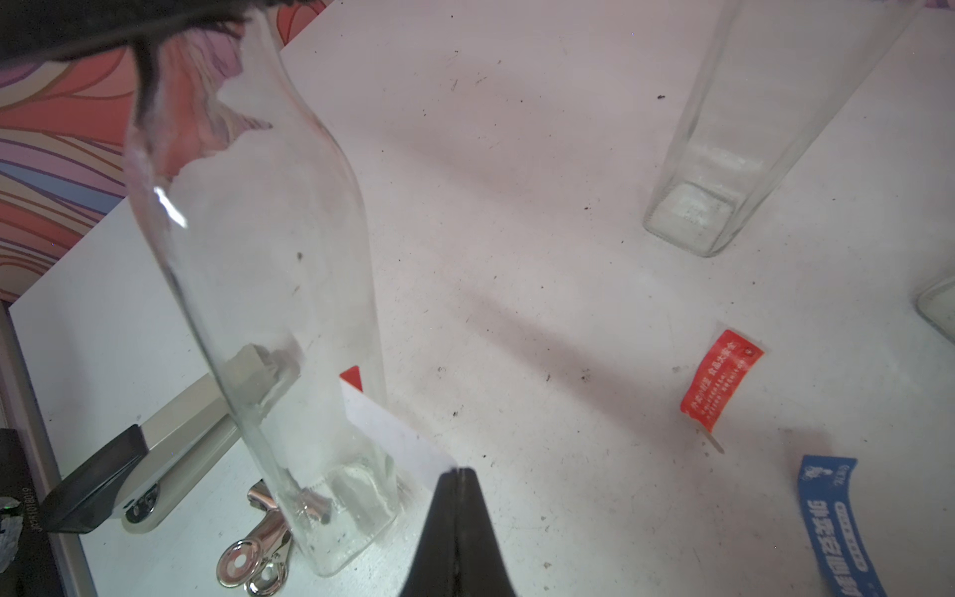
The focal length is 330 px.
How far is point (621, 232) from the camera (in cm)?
25.4
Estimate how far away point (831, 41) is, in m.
0.122
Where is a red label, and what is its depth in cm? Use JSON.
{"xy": [721, 382], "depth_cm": 19.7}
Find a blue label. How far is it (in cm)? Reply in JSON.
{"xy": [832, 522], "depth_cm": 16.4}
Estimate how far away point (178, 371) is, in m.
0.300
